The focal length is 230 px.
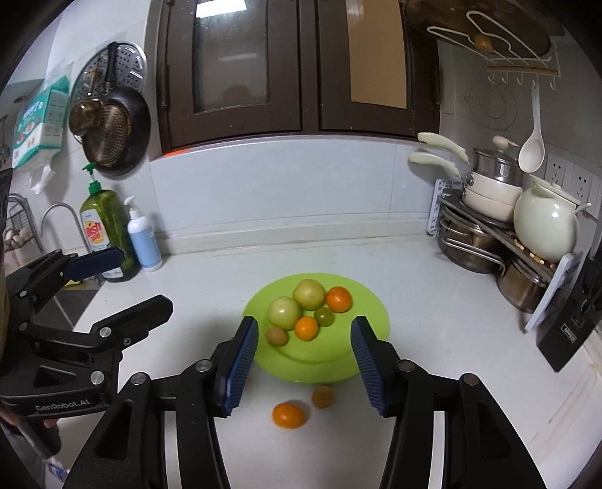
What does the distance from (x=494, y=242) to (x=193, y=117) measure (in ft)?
2.478

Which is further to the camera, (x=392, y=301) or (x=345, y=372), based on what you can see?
(x=392, y=301)

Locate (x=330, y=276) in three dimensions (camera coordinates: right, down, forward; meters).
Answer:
(0.046, 0.031, 0.417)

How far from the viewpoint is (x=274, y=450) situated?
185 mm

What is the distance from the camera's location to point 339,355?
0.948 feet

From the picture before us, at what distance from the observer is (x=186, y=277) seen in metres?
0.454

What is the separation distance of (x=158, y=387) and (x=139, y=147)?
533mm

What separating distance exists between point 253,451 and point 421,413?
22.7cm

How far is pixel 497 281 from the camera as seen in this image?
1.315 ft

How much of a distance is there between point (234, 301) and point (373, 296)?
0.239m

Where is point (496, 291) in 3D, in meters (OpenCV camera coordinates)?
(0.420, 0.072, 0.376)

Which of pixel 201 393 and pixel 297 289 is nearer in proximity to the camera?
pixel 201 393

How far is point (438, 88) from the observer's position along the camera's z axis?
0.433 m

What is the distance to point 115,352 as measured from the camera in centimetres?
7.8

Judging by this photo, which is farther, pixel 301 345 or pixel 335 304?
pixel 335 304

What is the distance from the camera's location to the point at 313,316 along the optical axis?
350 mm

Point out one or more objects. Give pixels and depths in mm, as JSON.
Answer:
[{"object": "small green fruit", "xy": [324, 316], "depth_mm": 325}, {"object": "green plate", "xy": [361, 301], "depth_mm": 364}]

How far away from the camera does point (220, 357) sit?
8.5cm
